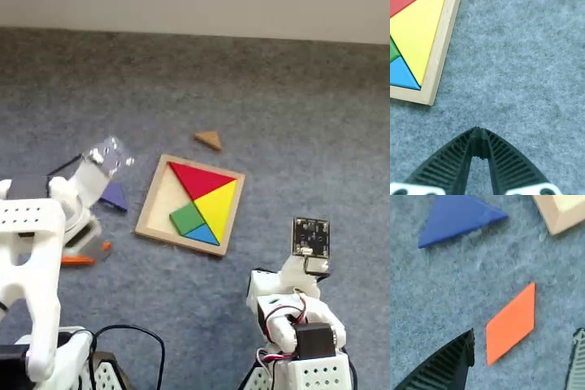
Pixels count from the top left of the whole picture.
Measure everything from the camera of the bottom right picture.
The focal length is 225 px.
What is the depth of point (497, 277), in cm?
16.5
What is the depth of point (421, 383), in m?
0.088
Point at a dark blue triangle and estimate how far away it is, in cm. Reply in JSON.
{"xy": [458, 217], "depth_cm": 14.8}
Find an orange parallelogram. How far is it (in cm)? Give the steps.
Pixel: (511, 323)
Edge pixels: (500, 311), (523, 337)
Size in pixels = √((523 - 500)² + (337 - 311)²) = 35 px
Actual size ≈ 2.6 cm
Depth = focal length · actual size / size in pixels = 225 · 2.6 / 35 = 16.7 cm
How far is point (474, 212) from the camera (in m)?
0.146
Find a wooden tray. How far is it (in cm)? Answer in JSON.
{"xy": [567, 214], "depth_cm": 13.9}
